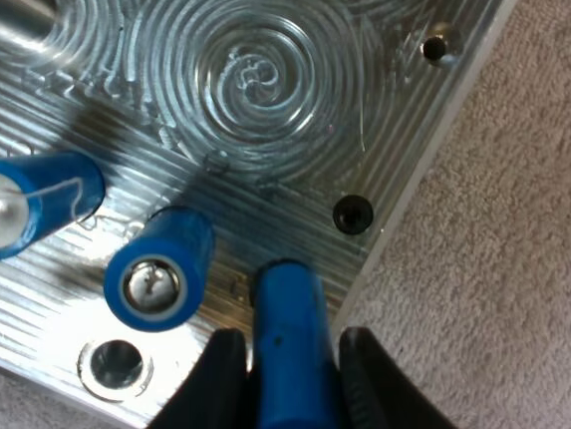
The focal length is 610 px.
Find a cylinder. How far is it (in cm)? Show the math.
Position in the image: (0, 205)
Edge pixels: (18, 157), (27, 247)
Size in pixels = sqrt((27 - 18)**2 + (247 - 157)**2) = 90 px
True size ~ 1.7 cm
Distance from the camera = focal length * true size / size in pixels = 610 * 1.7 / 90 = 11.5 cm
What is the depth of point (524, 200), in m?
0.218
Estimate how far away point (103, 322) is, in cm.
16.1
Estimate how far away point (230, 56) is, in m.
0.154
